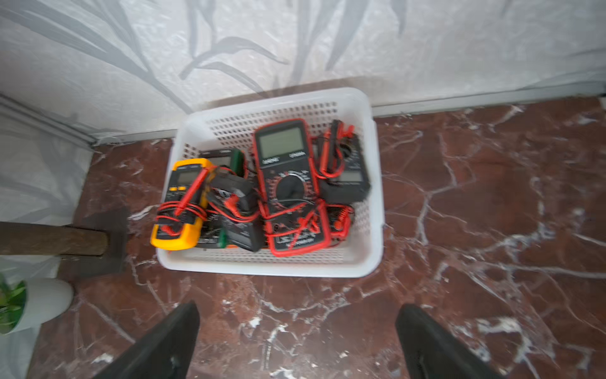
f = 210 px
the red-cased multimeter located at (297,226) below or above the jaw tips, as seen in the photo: above
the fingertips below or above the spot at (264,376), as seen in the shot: above
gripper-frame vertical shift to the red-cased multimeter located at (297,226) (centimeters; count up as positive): -8
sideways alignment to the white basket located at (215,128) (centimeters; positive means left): 16
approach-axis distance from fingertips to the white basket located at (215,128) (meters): 0.37
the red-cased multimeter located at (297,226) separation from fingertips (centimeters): 19
